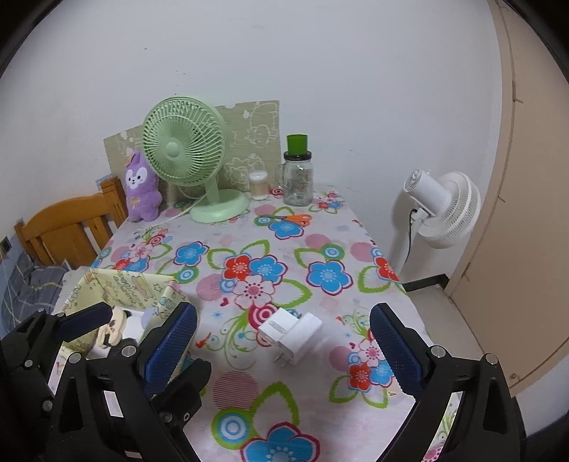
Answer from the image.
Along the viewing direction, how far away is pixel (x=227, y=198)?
Maybe 59.7 cm.
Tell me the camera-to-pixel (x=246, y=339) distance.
It's about 28.4 cm away.
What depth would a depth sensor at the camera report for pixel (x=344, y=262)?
40.2 cm or so.
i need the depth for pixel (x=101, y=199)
Roughly 57.2 cm.
